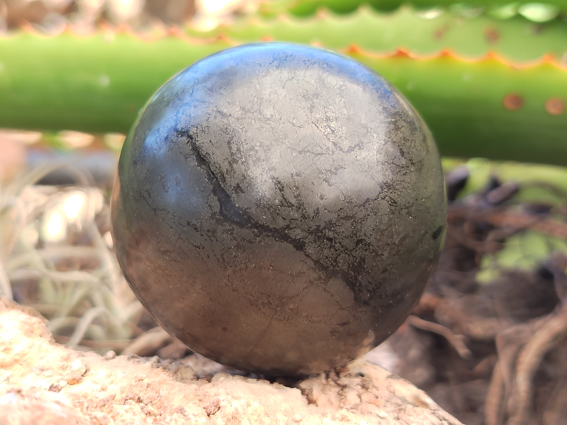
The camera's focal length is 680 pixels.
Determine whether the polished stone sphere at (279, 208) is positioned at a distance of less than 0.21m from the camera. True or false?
true

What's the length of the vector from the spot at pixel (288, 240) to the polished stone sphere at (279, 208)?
0.005m

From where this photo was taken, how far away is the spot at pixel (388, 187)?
0.110m

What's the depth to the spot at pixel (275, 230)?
0.107m

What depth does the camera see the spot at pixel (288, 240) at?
0.107m

